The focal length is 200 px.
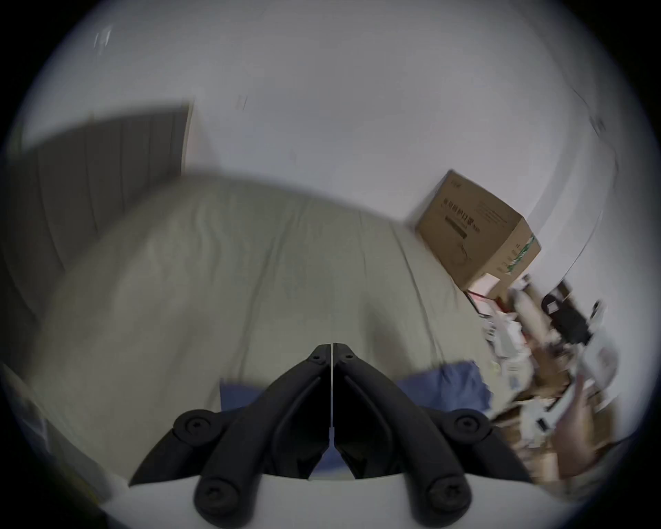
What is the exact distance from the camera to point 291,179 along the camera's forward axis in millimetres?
970

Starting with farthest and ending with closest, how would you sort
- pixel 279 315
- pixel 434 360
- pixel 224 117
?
pixel 224 117
pixel 434 360
pixel 279 315

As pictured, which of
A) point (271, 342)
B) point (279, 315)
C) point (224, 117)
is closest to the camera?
point (271, 342)

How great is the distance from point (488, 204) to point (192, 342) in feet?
4.109

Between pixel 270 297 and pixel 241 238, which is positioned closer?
pixel 270 297

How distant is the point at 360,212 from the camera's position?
3.376ft

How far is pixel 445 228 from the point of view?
41.16 inches

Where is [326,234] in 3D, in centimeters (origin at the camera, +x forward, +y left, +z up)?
(70.4, 1.4, 11.4)

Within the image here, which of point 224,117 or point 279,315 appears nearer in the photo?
point 279,315

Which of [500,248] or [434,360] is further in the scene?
[500,248]

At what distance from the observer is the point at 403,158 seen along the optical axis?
38.01 inches

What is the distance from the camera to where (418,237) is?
44.37 inches

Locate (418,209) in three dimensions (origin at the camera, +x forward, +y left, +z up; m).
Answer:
(1.221, -0.602, 0.382)

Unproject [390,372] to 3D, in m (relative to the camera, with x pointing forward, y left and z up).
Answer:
(0.372, -0.129, -0.233)

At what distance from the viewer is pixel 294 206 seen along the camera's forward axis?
786 millimetres

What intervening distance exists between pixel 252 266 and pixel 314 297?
0.550 feet

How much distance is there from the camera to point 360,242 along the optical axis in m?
0.756

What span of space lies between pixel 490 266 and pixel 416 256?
41.0 cm

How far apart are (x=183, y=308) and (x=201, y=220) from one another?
322 millimetres

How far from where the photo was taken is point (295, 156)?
89.2cm

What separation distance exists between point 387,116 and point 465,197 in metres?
0.628

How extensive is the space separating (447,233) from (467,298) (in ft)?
1.372

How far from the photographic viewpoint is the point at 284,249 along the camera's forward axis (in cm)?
54.5
